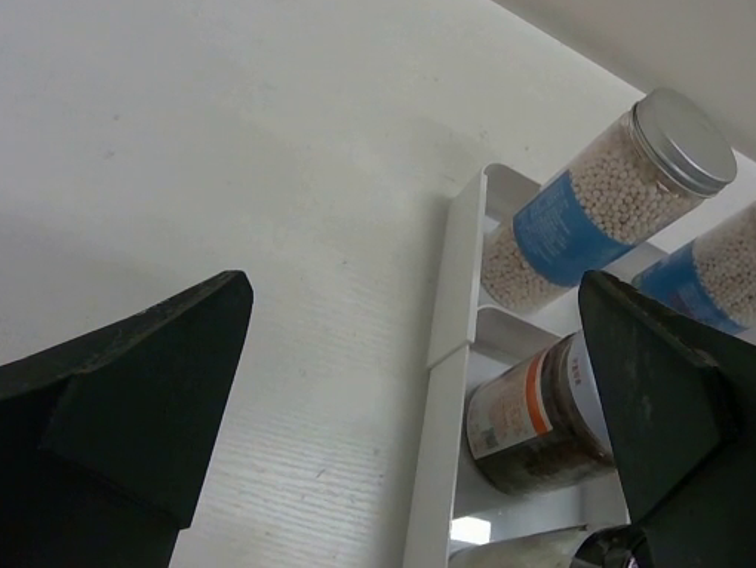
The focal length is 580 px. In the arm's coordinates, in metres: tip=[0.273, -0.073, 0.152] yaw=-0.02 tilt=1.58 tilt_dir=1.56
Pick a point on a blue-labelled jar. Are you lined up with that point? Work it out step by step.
Blue-labelled jar: pixel (664, 159)
Where the gripper would land if it went straight down: (250, 445)
Gap right in the picture: about 0.125 m
Gap up in the picture: about 0.107 m
Picture right, in the arm's axes = (cos(yaw), sin(yaw)) = (cos(-0.02), sin(-0.02)) = (1.000, -0.020)
Picture up, in the arm's axes = (-sin(yaw), cos(yaw)) = (0.020, 1.000)
Move = gap right * picture right + gap up * picture up = 0.125 * (1.000, -0.020) + 0.107 * (0.020, 1.000) = (0.127, 0.104) m
New position = tip + move = (0.273, -0.073) + (0.127, 0.104) = (0.400, 0.031) m
Distance to move = sqrt(0.127^2 + 0.104^2) = 0.164 m
Lined up (within 0.02 m)? 0.164 >= 0.02, so no
